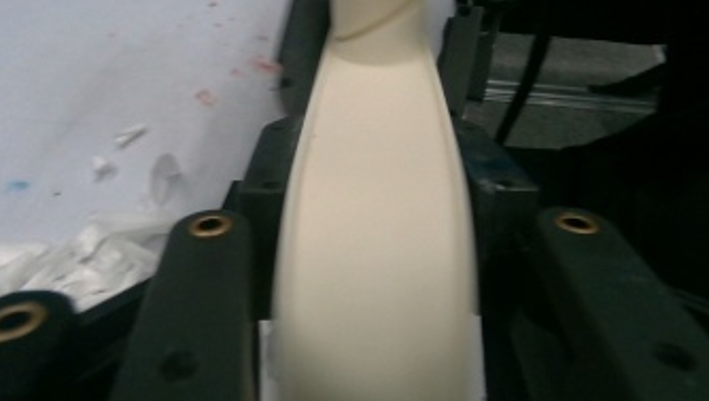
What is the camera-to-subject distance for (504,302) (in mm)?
81

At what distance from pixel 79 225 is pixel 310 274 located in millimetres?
185

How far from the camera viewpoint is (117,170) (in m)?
0.233

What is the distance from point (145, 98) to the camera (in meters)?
0.266

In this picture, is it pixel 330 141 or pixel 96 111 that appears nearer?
pixel 330 141

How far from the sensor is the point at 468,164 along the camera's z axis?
0.305ft

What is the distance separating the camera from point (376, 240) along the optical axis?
0.252 feet

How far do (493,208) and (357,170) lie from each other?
1.00 inches

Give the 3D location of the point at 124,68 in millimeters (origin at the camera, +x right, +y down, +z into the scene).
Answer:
(-145, -83, 282)

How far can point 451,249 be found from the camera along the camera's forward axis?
0.076 metres

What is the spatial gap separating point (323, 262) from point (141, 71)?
259mm

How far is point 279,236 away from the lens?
3.37 inches

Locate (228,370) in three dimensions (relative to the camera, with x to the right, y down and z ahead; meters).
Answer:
(-0.014, 0.019, 0.051)

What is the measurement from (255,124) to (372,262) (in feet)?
0.644

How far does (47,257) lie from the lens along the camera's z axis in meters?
0.203

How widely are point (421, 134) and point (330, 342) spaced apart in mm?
44

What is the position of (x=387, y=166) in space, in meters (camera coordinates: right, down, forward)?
(0.006, -0.006, 0.086)

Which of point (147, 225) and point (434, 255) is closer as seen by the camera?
point (434, 255)

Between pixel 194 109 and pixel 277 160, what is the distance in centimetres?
18.9

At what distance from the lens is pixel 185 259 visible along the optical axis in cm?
6.9

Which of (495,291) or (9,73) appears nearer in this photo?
(495,291)

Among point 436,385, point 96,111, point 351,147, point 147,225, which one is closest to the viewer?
point 436,385

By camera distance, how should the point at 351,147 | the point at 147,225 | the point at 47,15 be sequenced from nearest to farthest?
the point at 351,147 → the point at 147,225 → the point at 47,15
